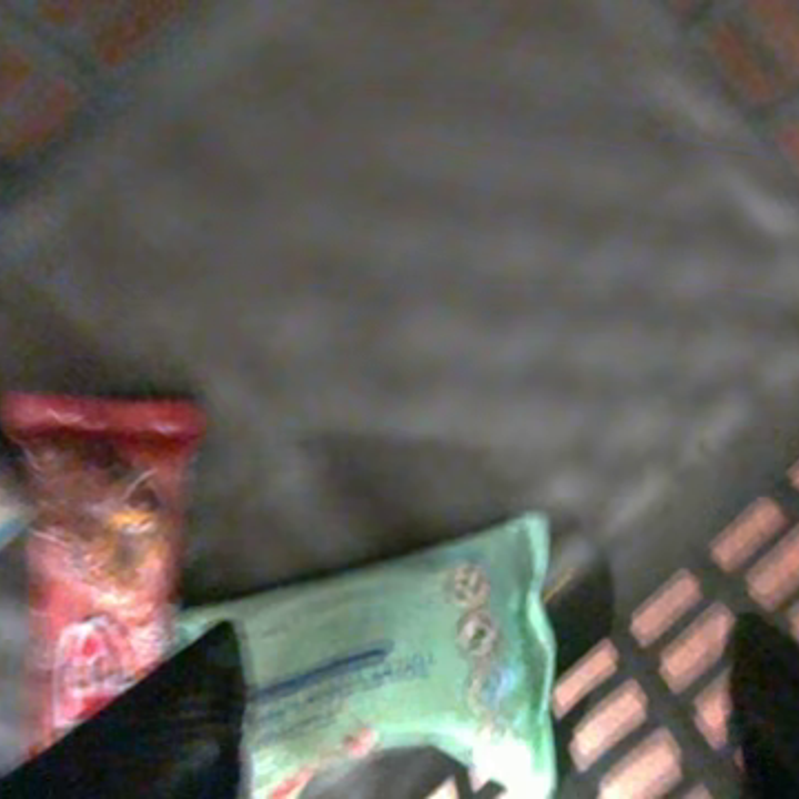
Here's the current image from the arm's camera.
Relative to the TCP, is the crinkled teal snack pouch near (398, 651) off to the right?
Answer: No.
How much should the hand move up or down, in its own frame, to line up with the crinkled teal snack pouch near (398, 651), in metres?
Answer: 0.100 metres down.
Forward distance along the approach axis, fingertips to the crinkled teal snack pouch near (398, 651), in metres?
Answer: 0.100 metres.
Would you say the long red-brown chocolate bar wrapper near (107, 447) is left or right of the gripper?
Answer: Left.
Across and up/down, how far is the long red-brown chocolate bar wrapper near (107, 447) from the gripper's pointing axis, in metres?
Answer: 0.116 metres left; 0.036 metres down.
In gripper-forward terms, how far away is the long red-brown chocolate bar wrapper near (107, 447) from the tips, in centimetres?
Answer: 11.7 centimetres.
